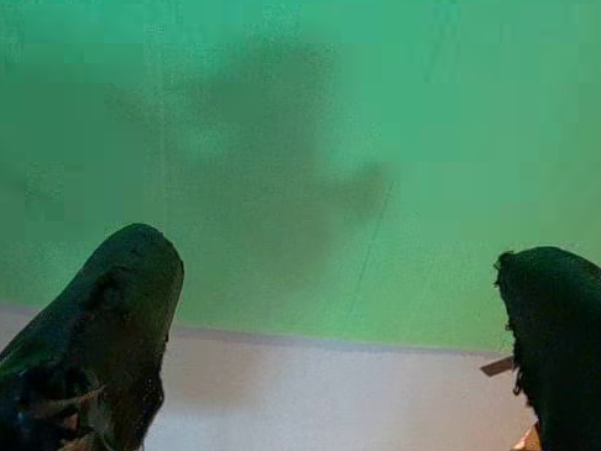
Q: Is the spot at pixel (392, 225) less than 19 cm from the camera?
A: No
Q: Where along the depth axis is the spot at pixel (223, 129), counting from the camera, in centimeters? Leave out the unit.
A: 24.7
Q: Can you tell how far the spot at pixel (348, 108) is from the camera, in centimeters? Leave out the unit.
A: 24.0
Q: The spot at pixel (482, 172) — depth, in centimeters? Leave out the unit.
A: 26.5
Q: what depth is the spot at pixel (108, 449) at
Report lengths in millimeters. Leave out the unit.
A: 69
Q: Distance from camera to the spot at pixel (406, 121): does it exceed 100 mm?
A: Yes
